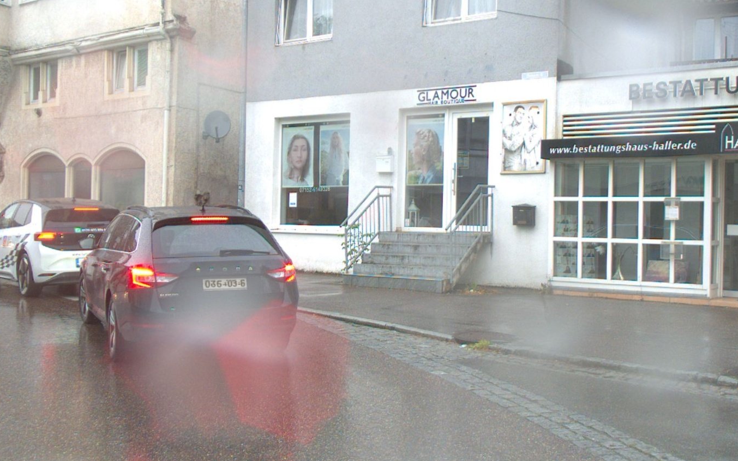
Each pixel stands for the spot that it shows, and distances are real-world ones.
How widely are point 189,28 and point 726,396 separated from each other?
1711 cm

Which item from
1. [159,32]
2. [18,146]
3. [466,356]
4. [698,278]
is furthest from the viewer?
[18,146]

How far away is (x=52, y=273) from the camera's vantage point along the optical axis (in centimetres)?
1404

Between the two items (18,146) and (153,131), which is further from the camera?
(18,146)

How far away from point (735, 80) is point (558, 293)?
4.39 meters

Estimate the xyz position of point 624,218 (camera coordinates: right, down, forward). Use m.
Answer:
(4.48, -0.21, 15.36)

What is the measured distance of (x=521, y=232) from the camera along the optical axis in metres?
16.1

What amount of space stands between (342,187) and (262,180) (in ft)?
7.47

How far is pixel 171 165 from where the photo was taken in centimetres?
2182

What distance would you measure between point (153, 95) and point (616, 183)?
12515mm

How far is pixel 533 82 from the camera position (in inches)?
627

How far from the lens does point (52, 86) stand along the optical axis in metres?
25.7

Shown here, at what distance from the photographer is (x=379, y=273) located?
16186 mm

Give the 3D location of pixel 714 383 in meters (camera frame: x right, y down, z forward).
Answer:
(3.15, 1.33, 7.99)

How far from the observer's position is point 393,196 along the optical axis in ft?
57.9

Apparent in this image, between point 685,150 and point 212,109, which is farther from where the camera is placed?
point 212,109

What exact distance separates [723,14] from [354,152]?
38.6 ft

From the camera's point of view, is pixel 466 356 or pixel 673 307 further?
pixel 673 307

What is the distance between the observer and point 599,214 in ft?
51.3

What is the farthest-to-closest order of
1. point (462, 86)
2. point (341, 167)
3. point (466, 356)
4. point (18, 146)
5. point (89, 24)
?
point (18, 146) > point (89, 24) > point (341, 167) > point (462, 86) > point (466, 356)

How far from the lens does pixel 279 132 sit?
1969 cm

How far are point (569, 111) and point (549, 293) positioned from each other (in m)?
3.14

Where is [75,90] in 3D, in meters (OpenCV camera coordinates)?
(-8.13, -3.71, 24.47)
